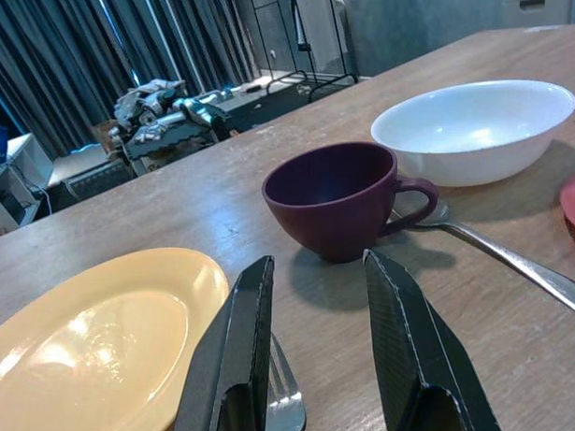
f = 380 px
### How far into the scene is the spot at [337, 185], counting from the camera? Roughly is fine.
31 cm

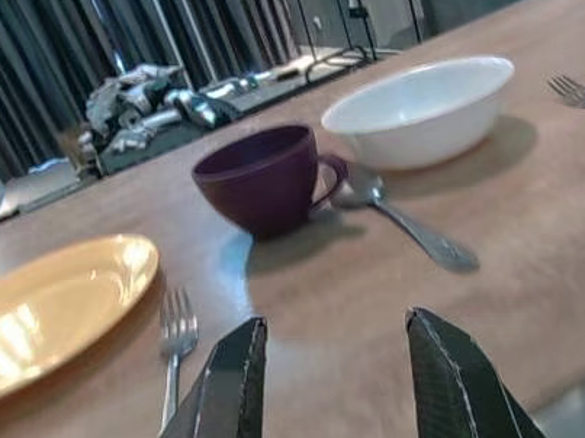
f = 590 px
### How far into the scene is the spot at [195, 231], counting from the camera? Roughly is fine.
50 cm

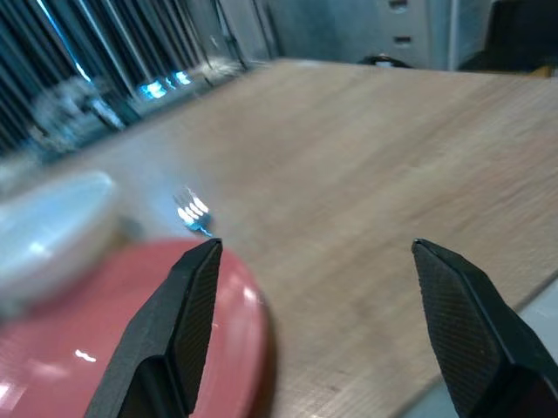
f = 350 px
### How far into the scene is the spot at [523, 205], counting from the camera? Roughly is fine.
20 cm

